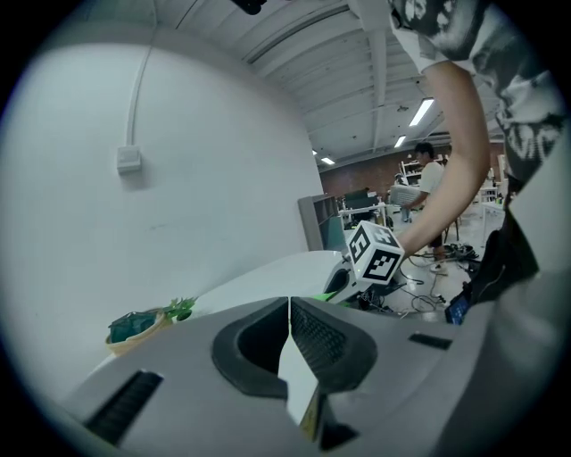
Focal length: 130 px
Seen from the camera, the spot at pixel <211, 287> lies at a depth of 0.519m.
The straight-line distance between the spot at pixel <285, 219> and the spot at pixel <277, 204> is 0.135m.
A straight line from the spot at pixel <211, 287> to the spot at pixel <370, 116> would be 4.021m long.
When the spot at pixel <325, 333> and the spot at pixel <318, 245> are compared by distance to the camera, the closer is the spot at pixel <325, 333>.
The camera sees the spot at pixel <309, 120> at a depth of 2.197m.
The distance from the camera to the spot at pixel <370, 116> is 2.244m.
